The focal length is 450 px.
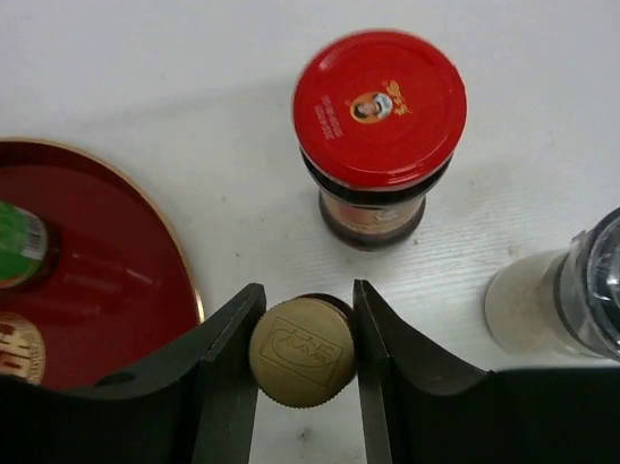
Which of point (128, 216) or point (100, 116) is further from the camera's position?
point (100, 116)

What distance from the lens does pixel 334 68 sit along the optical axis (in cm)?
17.2

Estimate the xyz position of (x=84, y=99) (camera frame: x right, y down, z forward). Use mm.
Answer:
(-171, -101, 341)

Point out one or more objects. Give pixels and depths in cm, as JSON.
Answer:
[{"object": "red-lidded jar", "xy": [379, 129], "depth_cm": 16.5}, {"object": "gold-capped bottle", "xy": [302, 351], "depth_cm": 10.7}]

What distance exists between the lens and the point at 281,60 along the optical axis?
1.089 ft

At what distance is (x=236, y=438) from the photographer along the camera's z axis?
103 millimetres

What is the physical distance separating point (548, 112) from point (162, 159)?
0.891 feet

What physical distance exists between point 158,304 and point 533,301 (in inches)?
8.72

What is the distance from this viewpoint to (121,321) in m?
0.291

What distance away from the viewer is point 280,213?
0.302m

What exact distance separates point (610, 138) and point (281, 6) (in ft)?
0.839

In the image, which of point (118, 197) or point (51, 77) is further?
point (51, 77)

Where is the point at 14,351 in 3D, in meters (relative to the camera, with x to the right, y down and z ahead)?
(-0.194, 0.079, 0.295)

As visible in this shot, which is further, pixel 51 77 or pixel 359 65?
pixel 51 77

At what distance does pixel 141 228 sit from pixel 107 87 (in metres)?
0.120

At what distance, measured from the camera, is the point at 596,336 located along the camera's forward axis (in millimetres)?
148

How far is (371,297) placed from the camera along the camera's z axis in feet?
0.408

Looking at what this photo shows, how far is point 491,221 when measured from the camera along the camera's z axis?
0.286m
